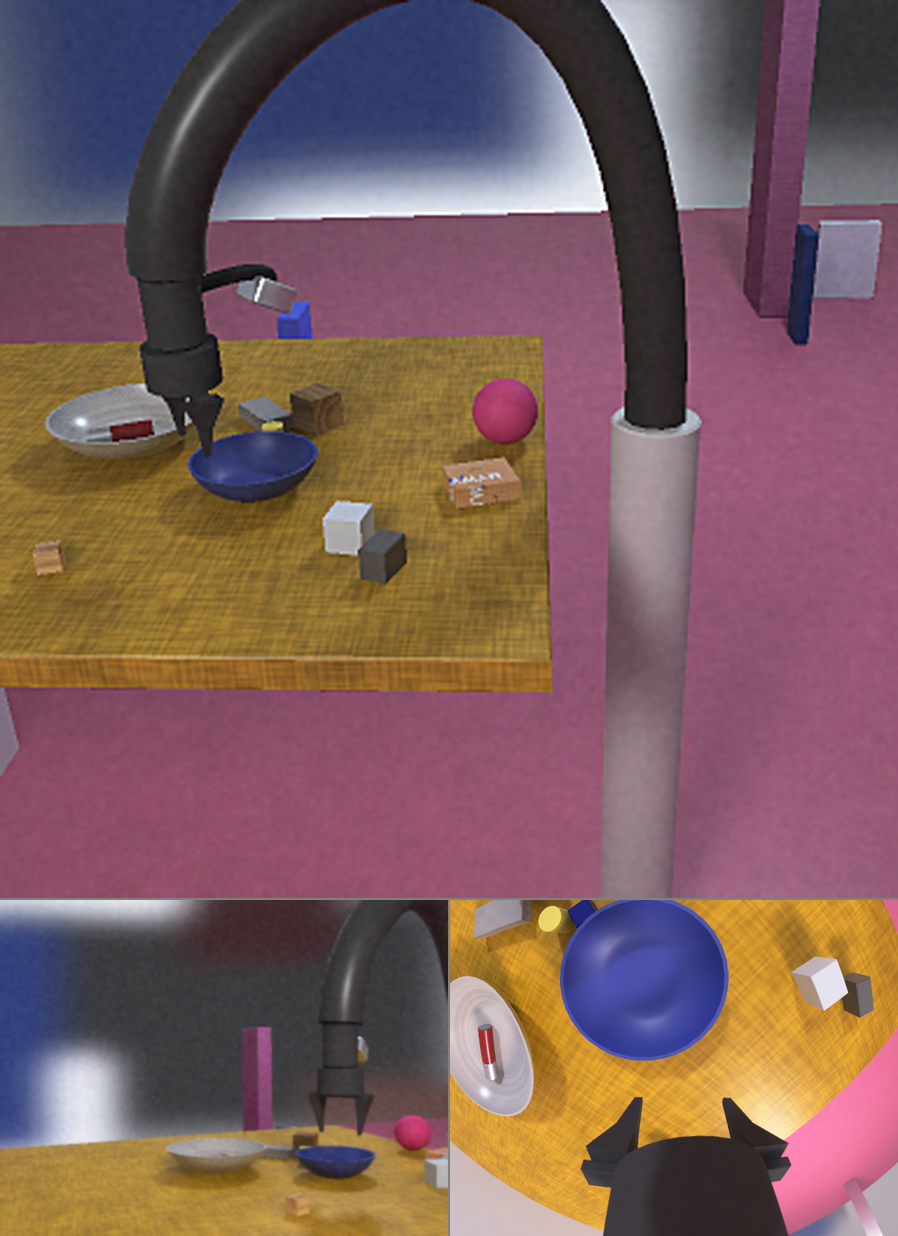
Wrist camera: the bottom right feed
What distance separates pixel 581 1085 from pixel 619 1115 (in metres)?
0.056

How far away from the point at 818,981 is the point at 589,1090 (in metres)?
0.244

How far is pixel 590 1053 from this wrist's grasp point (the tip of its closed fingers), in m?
0.116

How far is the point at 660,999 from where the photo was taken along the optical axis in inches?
6.73

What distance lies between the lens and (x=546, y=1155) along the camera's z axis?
0.285 meters

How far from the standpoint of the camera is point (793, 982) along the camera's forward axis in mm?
164

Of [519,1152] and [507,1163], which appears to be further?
[507,1163]

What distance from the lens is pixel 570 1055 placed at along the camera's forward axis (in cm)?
19.9

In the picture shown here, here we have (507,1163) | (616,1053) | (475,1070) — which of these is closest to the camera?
(616,1053)

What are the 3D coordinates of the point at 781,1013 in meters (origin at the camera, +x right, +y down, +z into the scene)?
(0.101, -0.052, 0.179)

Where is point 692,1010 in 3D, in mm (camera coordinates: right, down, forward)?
(15, -46, 165)

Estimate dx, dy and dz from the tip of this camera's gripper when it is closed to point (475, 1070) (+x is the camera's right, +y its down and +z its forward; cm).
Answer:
(-26.2, -1.6, 6.1)

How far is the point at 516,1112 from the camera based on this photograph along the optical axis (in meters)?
0.191

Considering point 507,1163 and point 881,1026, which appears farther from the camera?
point 507,1163

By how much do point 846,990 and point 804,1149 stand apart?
5.515 feet

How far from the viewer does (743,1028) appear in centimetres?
18.7

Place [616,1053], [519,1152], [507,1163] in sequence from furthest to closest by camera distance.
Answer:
[507,1163]
[519,1152]
[616,1053]

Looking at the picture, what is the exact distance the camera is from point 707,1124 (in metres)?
0.244

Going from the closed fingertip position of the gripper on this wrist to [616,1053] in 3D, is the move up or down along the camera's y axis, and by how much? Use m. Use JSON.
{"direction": "up", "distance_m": 0.032}

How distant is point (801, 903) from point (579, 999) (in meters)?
0.211

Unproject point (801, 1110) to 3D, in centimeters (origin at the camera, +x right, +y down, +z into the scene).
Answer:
(16.5, 5.5, 23.9)

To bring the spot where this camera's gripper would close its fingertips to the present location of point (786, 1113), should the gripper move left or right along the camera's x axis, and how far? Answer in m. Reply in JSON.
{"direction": "right", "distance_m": 0.137}

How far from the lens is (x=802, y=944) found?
0.146 meters

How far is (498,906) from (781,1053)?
1.023 feet

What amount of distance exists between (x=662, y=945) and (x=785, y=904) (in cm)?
11.6

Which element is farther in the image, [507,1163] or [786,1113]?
[507,1163]

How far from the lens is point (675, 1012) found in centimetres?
17.3
